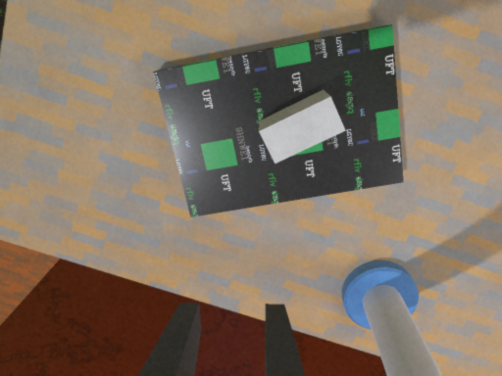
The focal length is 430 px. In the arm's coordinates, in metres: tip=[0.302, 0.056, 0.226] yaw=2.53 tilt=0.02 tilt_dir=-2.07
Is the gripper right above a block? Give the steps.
Block: pixel (300, 126)
Spot straight below the gripper: (251, 135)
Offset right in the image: about 0.047 m
Offset up in the image: about 0.020 m
Image right, in the arm's axes = (cos(yaw), sin(yaw)) = (cos(2.53), sin(2.53)) = (-0.819, 0.574)
Image up, in the arm's axes = (-sin(yaw), cos(yaw)) = (-0.574, -0.819)
Move = offset right * image right + offset up * image up = 0.047 * (-0.819, 0.574) + 0.020 * (-0.574, -0.819) = (-0.050, 0.011) m
Target = tip + move = (0.302, 0.056) + (-0.050, 0.011) = (0.252, 0.067) m
Length of the move = sqrt((-0.050)^2 + 0.011^2) = 0.051 m
Lined up (within 0.02 m)? 0.051 >= 0.02, so no
